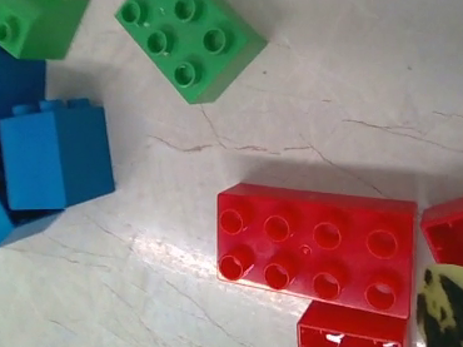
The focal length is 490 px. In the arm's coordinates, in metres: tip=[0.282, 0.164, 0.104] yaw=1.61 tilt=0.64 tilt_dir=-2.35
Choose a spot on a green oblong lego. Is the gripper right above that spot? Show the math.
Green oblong lego: pixel (187, 28)
Where the gripper would land: (301, 211)
Offset right in the image ≈ -0.041 m
Offset up in the image ≈ 0.062 m
Image right, in the arm's axes = (cos(yaw), sin(yaw)) = (cos(1.61), sin(1.61)) = (-0.039, 0.999)
Image up, in the arm's axes = (-sin(yaw), cos(yaw)) = (-0.999, -0.039)
Move = offset right × image right + offset up × image up = -0.041 × (-0.039, 0.999) + 0.062 × (-0.999, -0.039) = (-0.060, -0.043) m
Target = tip + move = (0.282, 0.164) + (-0.060, -0.043) = (0.222, 0.121) m
Distance to move = √((-0.060)² + (-0.043)²) = 0.074 m
Lined up (within 0.02 m)? 0.074 ≥ 0.02, so no
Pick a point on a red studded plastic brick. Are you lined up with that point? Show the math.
Red studded plastic brick: pixel (337, 248)
Where the gripper would land: (301, 211)
Offset right in the image ≈ 0.011 m
Offset up in the image ≈ -0.011 m
Image right, in the arm's axes = (cos(yaw), sin(yaw)) = (cos(1.61), sin(1.61)) = (-0.039, 0.999)
Image up, in the arm's axes = (-sin(yaw), cos(yaw)) = (-0.999, -0.039)
Move = offset right × image right + offset up × image up = 0.011 × (-0.039, 0.999) + (-0.011) × (-0.999, -0.039) = (0.011, 0.011) m
Target = tip + move = (0.282, 0.164) + (0.011, 0.011) = (0.293, 0.175) m
Distance to move = √(0.011² + 0.011²) = 0.016 m
Lined up (within 0.02 m)? 0.016 < 0.02, so yes
